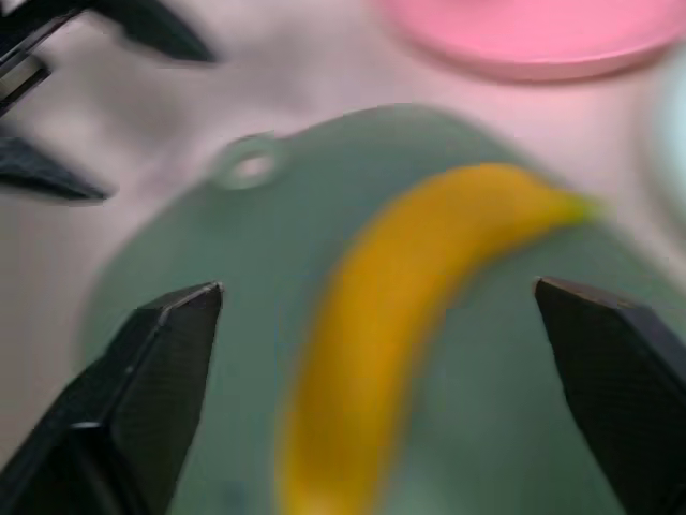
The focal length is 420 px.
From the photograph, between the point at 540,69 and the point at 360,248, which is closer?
the point at 360,248

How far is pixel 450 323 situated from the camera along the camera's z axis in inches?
5.98

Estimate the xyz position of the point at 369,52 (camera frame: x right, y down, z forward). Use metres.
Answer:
(0.018, -0.119, 0.245)

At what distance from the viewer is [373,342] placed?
134mm

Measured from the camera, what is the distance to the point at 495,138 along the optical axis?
0.197 m

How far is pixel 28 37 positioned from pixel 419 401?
0.639 ft

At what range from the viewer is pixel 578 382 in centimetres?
8.0

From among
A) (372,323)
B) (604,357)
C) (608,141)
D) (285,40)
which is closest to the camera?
(604,357)

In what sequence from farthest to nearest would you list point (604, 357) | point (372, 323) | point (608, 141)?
1. point (608, 141)
2. point (372, 323)
3. point (604, 357)

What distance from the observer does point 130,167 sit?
225 millimetres

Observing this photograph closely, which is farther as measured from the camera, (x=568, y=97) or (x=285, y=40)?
(x=285, y=40)

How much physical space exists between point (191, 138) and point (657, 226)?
8.73 inches

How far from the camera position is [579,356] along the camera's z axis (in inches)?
3.16

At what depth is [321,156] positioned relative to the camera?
20.7 centimetres

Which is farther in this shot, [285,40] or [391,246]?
[285,40]

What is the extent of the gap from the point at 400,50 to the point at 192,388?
0.737ft

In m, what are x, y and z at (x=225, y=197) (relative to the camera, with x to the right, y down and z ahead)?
(-0.054, -0.028, 0.203)

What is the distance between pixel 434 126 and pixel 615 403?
0.535 feet

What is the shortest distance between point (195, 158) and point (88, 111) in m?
0.084

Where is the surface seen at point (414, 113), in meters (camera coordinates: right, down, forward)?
(0.039, -0.073, 0.213)

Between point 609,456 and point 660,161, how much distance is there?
0.509 feet

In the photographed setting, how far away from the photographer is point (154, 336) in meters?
0.067

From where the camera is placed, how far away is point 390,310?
140 mm
